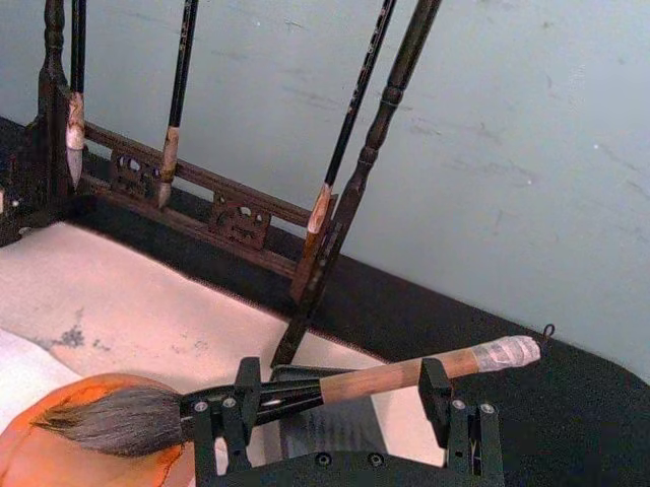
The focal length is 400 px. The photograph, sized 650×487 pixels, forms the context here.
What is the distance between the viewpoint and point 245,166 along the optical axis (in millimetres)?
475

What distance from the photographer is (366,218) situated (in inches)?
18.20

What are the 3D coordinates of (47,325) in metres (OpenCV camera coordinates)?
(-0.192, 0.057, 0.277)

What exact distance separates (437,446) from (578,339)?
28.0cm

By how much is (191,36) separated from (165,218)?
140mm

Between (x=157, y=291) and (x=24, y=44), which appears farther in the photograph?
(x=24, y=44)

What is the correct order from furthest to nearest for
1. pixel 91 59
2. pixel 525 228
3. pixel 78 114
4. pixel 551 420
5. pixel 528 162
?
pixel 91 59, pixel 525 228, pixel 528 162, pixel 551 420, pixel 78 114

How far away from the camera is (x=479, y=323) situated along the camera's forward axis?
43.9 centimetres

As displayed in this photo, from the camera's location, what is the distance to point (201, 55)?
434 millimetres

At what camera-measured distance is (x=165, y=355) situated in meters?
0.28

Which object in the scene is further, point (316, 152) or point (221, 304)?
point (316, 152)

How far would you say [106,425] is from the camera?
19.4 cm

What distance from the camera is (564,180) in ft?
1.29

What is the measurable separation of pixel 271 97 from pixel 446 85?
182 millimetres

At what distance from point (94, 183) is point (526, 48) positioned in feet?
1.29

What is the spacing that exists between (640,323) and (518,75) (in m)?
0.30

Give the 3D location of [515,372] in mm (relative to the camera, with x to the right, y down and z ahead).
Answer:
(185, 124, 382)

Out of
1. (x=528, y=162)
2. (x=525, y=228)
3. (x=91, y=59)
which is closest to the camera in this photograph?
(x=528, y=162)

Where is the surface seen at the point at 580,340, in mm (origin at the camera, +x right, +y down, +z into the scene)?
(297, 112, 457)

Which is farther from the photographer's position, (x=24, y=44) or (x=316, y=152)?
(x=24, y=44)

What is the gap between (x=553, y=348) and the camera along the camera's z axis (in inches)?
17.17

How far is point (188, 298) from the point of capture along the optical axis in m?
0.34

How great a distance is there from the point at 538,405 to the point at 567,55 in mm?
312
